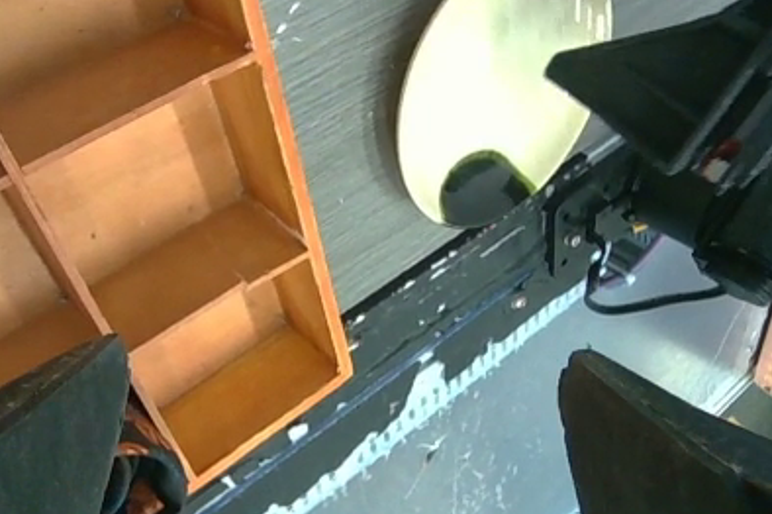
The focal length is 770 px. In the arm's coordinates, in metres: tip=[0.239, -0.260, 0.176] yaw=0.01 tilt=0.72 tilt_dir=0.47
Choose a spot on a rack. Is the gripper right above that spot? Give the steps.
Rack: pixel (10, 144)
Going straight down, the gripper lands at: (98, 143)
Error right in the image ~ -0.021 m
Error up in the image ~ 0.000 m
Image right, in the arm's axes = (cos(yaw), sin(yaw)) = (cos(0.01), sin(0.01)) = (1.000, 0.010)
Image up, in the arm's axes = (-sin(yaw), cos(yaw)) = (-0.010, 1.000)
Move = error right * image right + error up * image up = -0.021 * (1.000, 0.010) + 0.000 * (-0.010, 1.000) = (-0.021, 0.000) m
Target = tip + move = (0.239, -0.260) + (-0.021, 0.000) = (0.218, -0.260) m
Length of the move = sqrt((-0.021)**2 + 0.000**2) = 0.021 m
Lined up (within 0.02 m)? 0.021 >= 0.02, so no
